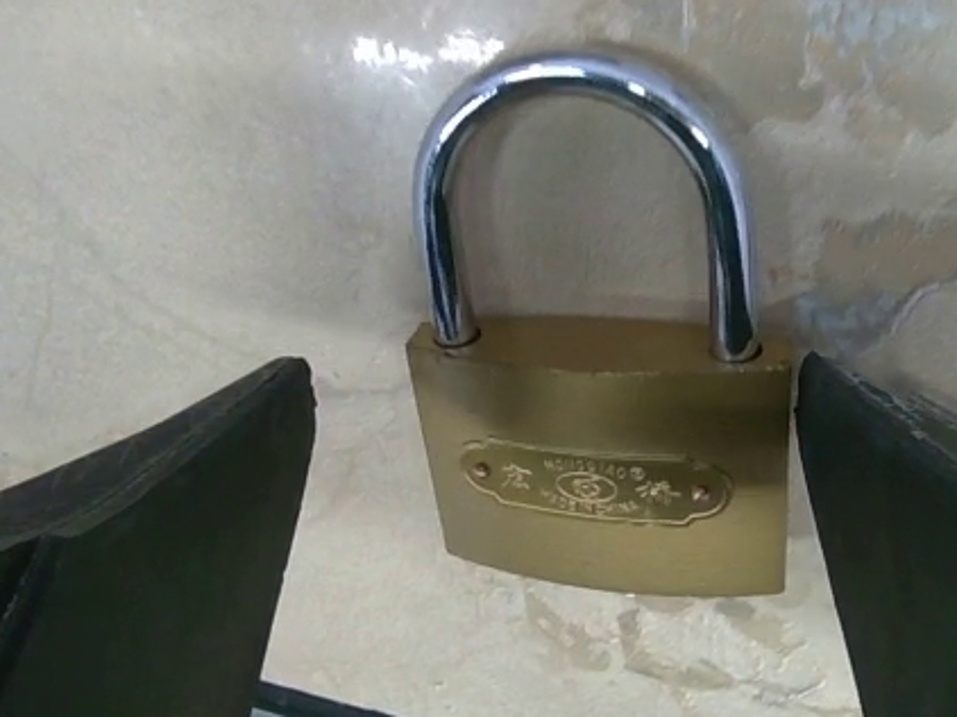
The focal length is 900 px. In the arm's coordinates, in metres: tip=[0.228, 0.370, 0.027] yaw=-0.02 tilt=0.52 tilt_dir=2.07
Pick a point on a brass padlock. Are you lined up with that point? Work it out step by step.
Brass padlock: pixel (602, 475)
Where the gripper would land: (553, 379)
Offset right in the image ≈ 0.008 m
Offset up in the image ≈ -0.018 m
Image right, in the arm's axes = (cos(yaw), sin(yaw)) = (cos(-0.02), sin(-0.02)) = (1.000, -0.020)
Image up, in the arm's axes = (-sin(yaw), cos(yaw)) = (0.020, 1.000)
Move = offset right × image right + offset up × image up = 0.008 × (1.000, -0.020) + (-0.018) × (0.020, 1.000) = (0.008, -0.018) m
Target = tip + move = (0.228, 0.370) + (0.008, -0.018) = (0.236, 0.352) m
Length of the move = √(0.008² + (-0.018)²) = 0.01970 m
Lined up (within 0.02 m)? 0.01970 < 0.02, so yes
